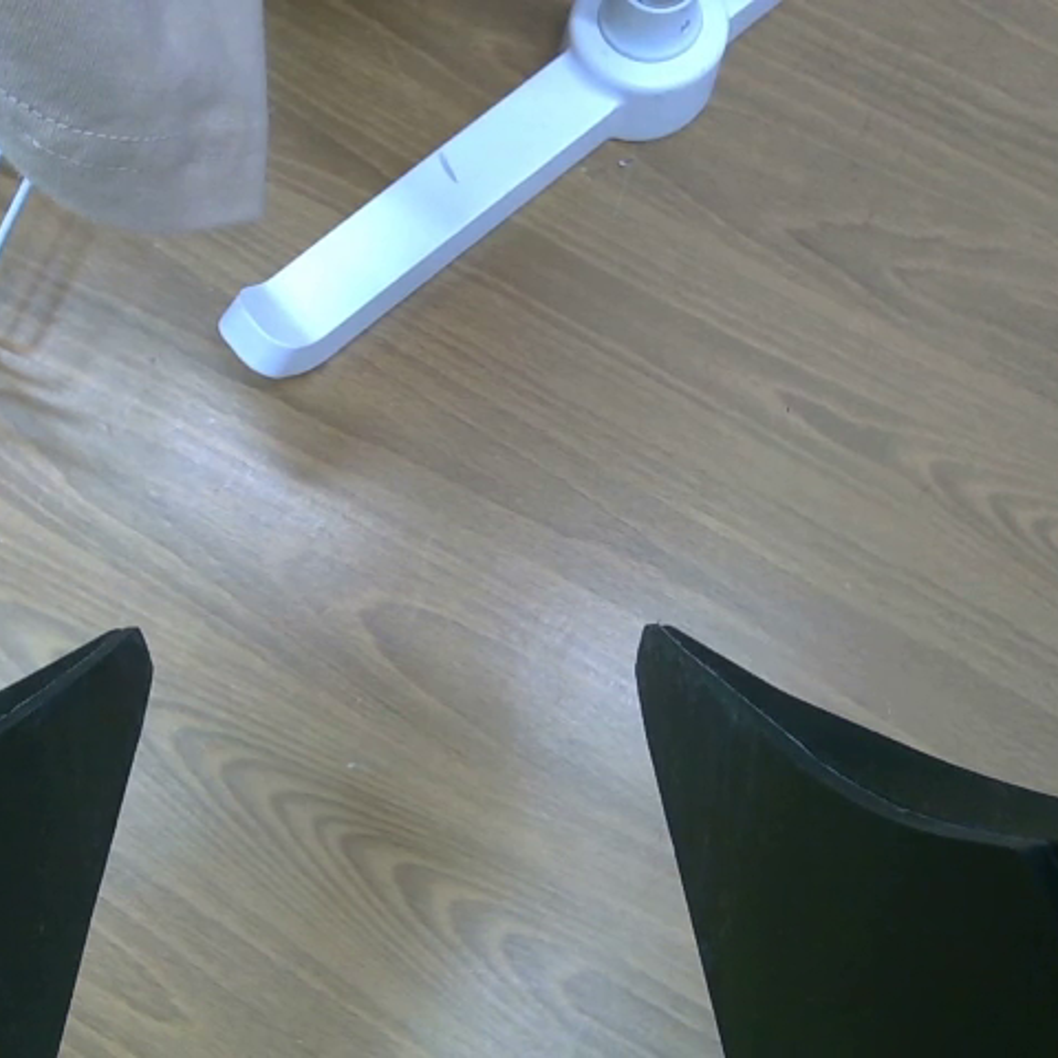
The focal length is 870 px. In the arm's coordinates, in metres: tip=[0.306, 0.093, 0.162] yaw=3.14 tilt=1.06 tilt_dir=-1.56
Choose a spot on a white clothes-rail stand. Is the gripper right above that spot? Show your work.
White clothes-rail stand: pixel (633, 71)
Where the gripper would land: (415, 676)
Offset right in the image: about 0.081 m
Offset up in the image: about 0.205 m
Image right, in the arm's axes = (cos(yaw), sin(yaw)) = (cos(3.14), sin(3.14)) = (-1.000, 0.002)
Image up, in the arm's axes = (-sin(yaw), cos(yaw)) = (-0.002, -1.000)
Move = offset right * image right + offset up * image up = 0.081 * (-1.000, 0.002) + 0.205 * (-0.002, -1.000) = (-0.081, -0.205) m
New position = tip + move = (0.306, 0.093) + (-0.081, -0.205) = (0.225, -0.112) m
Length of the move = sqrt((-0.081)^2 + (-0.205)^2) = 0.220 m
Lined up (within 0.02 m)? 0.220 >= 0.02, so no
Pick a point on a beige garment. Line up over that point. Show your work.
Beige garment: pixel (124, 104)
Where the gripper would land: (415, 676)
Offset right in the image: about -0.046 m
Offset up in the image: about 0.098 m
Image right, in the arm's axes = (cos(yaw), sin(yaw)) = (cos(3.14), sin(3.14)) = (-1.000, 0.002)
Image up, in the arm's axes = (-sin(yaw), cos(yaw)) = (-0.002, -1.000)
Move = offset right * image right + offset up * image up = -0.046 * (-1.000, 0.002) + 0.098 * (-0.002, -1.000) = (0.046, -0.098) m
New position = tip + move = (0.306, 0.093) + (0.046, -0.098) = (0.352, -0.005) m
Length of the move = sqrt(0.046^2 + (-0.098)^2) = 0.108 m
Lined up already (within 0.02 m)? 0.108 >= 0.02, so no
